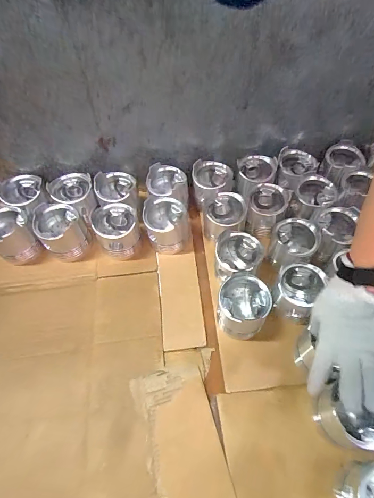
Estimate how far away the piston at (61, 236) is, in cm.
59.1
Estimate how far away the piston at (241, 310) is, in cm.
50.4
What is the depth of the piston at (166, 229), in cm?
60.2
